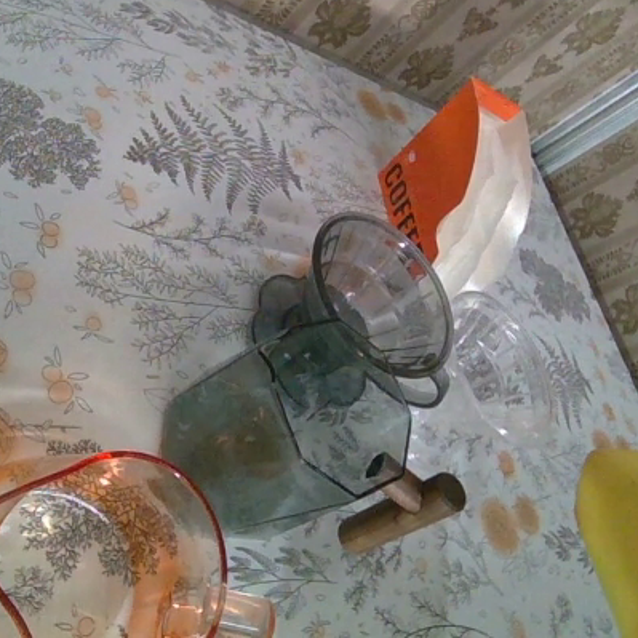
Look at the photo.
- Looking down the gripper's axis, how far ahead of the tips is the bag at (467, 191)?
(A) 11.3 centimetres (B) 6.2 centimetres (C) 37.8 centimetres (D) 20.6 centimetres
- C
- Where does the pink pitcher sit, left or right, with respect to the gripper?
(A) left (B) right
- A
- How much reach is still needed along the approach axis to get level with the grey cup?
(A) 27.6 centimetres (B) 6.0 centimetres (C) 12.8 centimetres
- C
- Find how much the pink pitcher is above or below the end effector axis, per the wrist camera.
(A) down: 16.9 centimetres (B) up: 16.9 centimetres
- A
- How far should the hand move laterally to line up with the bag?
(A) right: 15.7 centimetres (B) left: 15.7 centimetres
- A
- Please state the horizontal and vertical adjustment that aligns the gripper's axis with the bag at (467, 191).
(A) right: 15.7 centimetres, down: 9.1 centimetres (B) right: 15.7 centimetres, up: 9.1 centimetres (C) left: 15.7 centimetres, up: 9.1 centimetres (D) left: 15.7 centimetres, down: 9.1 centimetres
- A
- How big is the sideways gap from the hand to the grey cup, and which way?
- Right: 0.9 centimetres.
